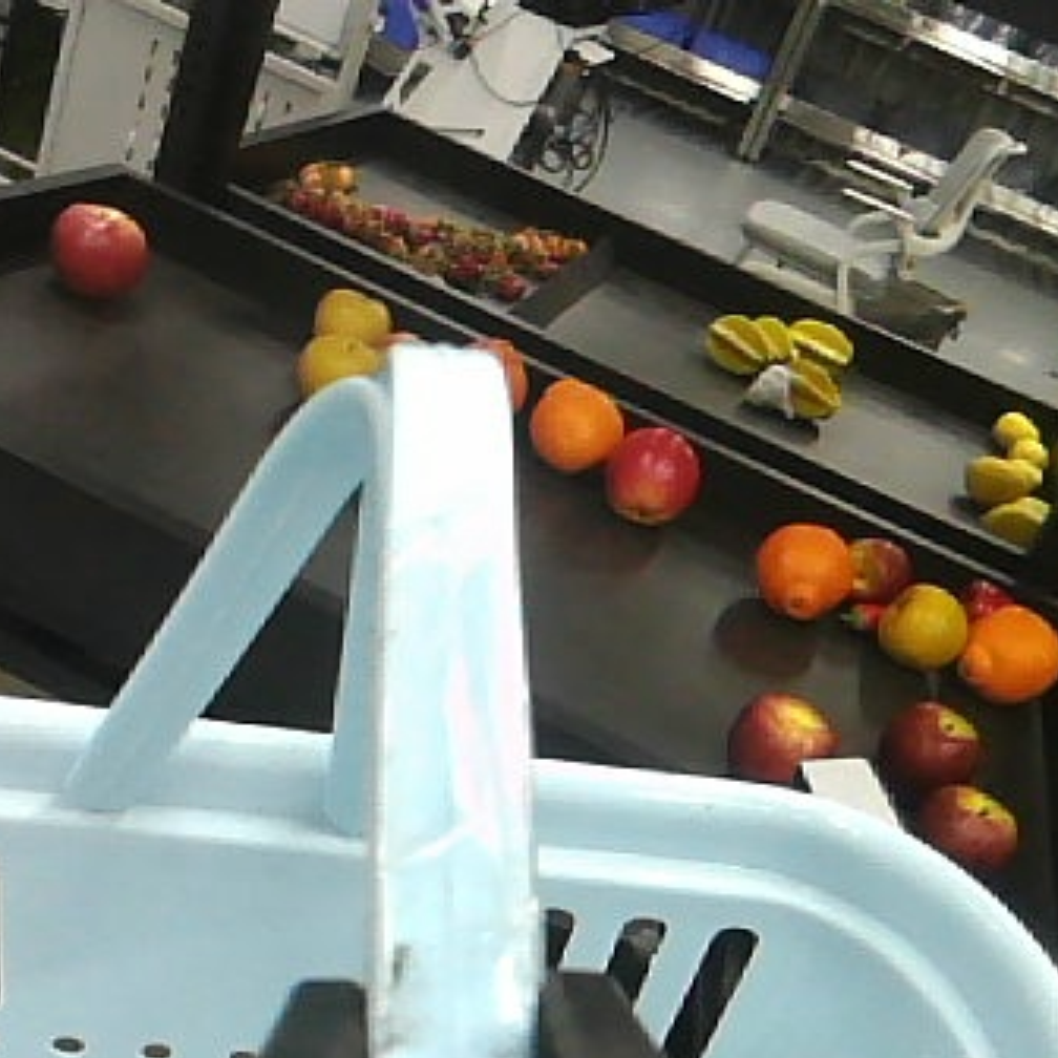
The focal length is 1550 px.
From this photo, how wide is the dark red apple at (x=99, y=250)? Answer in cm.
9.1 cm
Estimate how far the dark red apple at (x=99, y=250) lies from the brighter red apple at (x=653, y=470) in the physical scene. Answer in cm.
56.8 cm
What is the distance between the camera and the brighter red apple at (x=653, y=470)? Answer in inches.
59.5 in
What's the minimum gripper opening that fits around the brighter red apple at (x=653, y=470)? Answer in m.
0.092 m
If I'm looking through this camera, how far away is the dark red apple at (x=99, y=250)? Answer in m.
1.478 m
